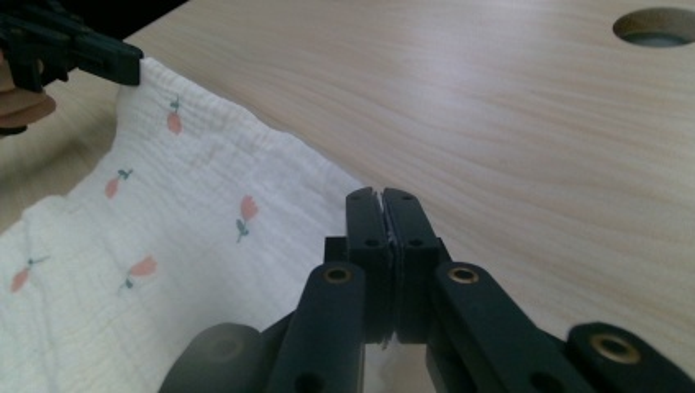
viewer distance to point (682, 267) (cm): 14
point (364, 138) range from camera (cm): 23
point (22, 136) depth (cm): 38
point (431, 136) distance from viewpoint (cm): 22
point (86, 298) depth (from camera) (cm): 20
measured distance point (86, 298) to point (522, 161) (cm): 26
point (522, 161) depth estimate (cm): 19
